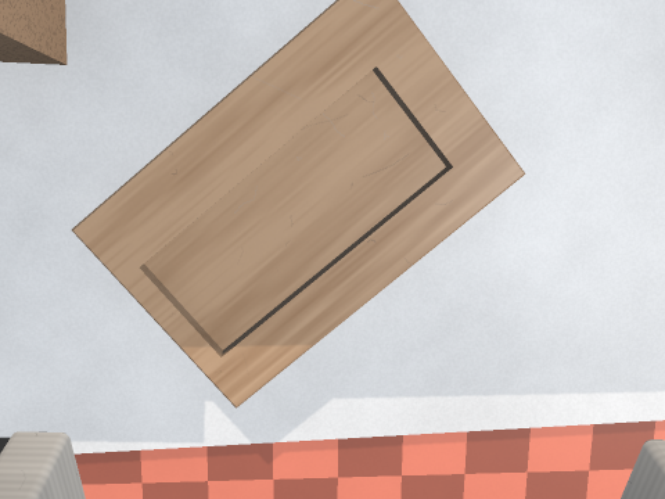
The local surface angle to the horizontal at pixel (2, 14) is 90 deg.
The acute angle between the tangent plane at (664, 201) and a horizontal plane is 0 deg.
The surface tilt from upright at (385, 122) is 90 deg.
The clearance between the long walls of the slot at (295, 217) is 1.2 inches.
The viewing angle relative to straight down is 12 deg.
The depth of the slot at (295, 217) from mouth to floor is 0.2 inches.
